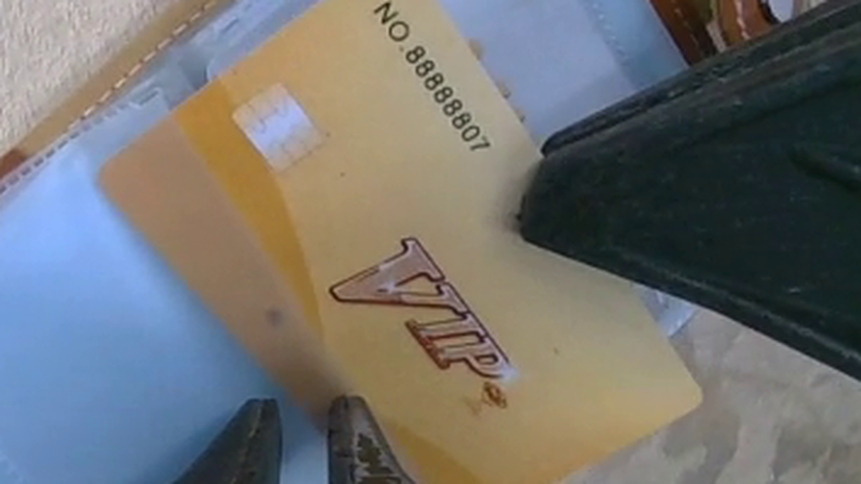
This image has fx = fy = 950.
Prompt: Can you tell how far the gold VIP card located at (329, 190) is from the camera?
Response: 5.2in

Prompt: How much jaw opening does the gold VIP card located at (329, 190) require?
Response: 1.8in

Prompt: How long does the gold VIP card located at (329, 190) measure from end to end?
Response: 3.2in

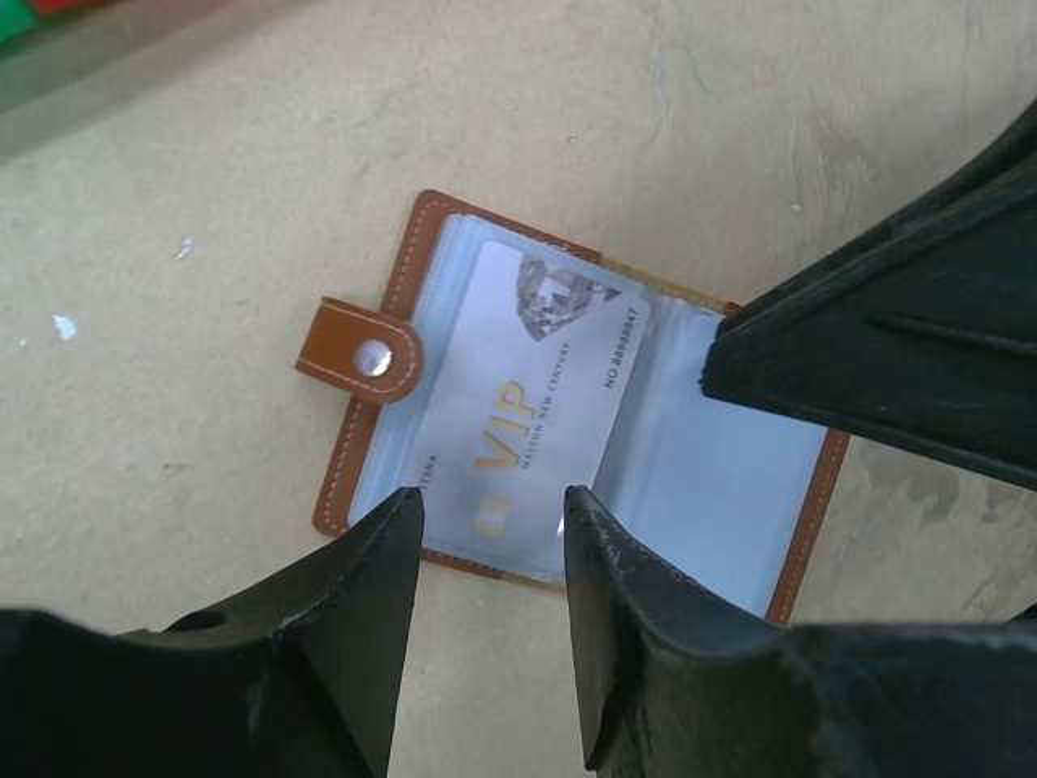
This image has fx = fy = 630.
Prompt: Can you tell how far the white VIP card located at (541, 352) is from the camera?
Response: 7.3in

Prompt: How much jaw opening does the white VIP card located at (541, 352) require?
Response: 2.1in

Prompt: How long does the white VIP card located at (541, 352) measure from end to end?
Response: 3.6in

